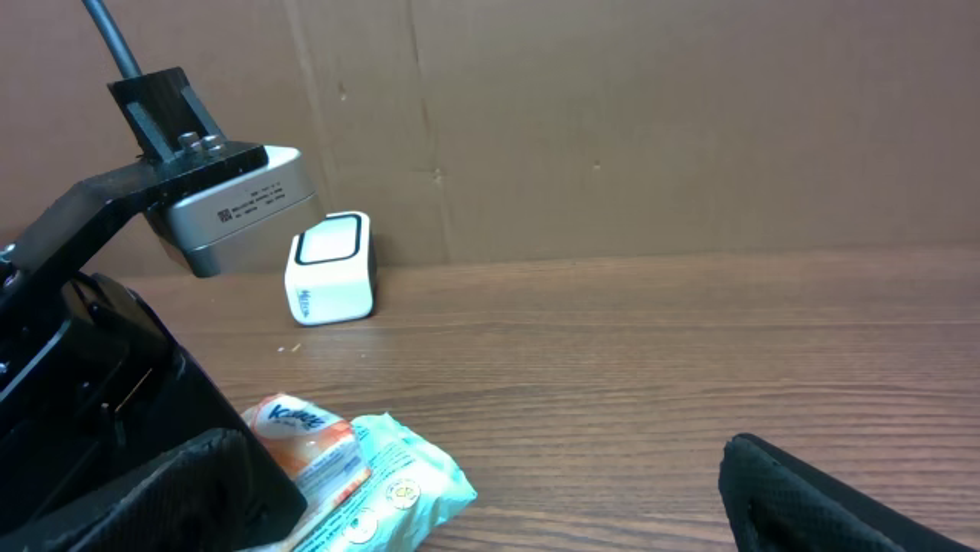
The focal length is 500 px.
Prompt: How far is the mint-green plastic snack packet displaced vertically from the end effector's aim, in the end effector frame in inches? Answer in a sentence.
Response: That's 3.2 inches down, gripper frame.

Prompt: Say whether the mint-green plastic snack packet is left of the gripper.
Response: Yes.

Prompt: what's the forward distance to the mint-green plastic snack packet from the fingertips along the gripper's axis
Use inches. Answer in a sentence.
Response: It's 2.6 inches.

